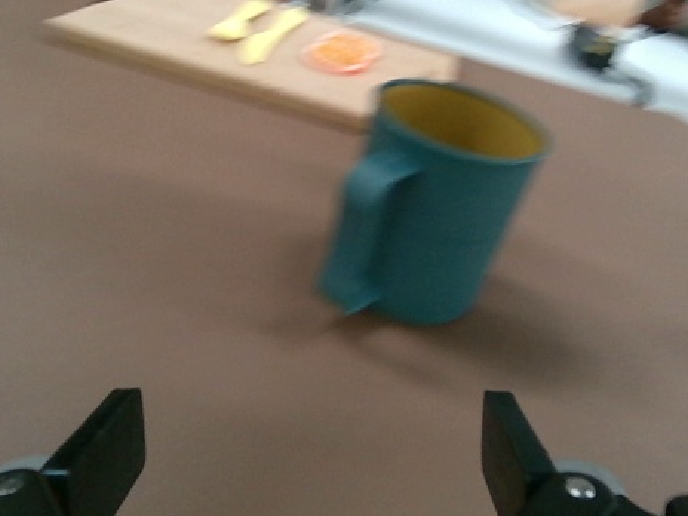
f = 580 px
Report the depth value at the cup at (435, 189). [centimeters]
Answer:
24.1 cm
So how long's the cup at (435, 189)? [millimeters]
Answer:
122 mm
